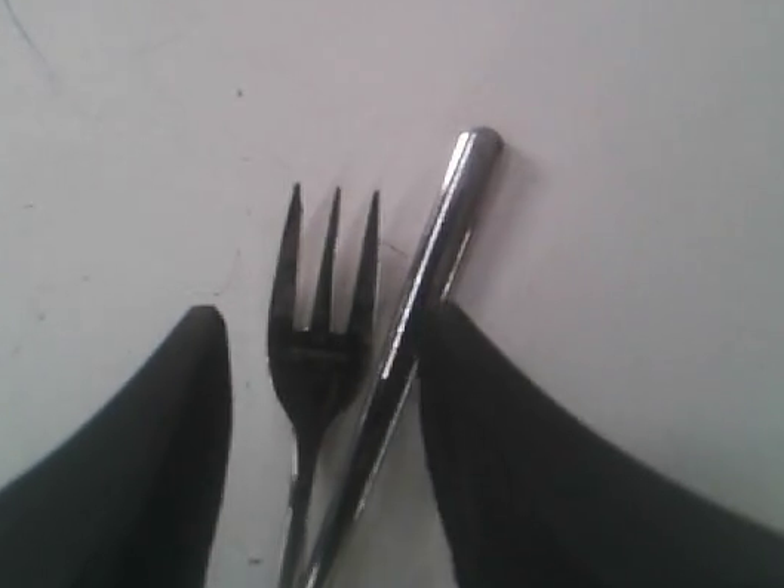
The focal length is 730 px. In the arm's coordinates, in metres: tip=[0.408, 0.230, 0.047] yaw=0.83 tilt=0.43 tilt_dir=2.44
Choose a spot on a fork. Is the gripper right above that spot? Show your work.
Fork: at (314, 363)
Spot straight below the gripper: (312, 374)
Error right in the image: about 0.001 m
Error up in the image: about 0.002 m
Image right, in the arm's axes = (cos(yaw), sin(yaw)) = (cos(0.83), sin(0.83)) = (0.675, 0.738)
Image up, in the arm's axes = (-sin(yaw), cos(yaw)) = (-0.738, 0.675)
Move = error right * image right + error up * image up = 0.001 * (0.675, 0.738) + 0.002 * (-0.738, 0.675) = (-0.001, 0.002) m
Goal = tip + move = (0.408, 0.230) + (-0.001, 0.002) = (0.407, 0.232) m
Length of the move = sqrt((-0.001)^2 + 0.002^2) = 0.002 m
Lined up (within 0.02 m)? 0.002 < 0.02, so yes
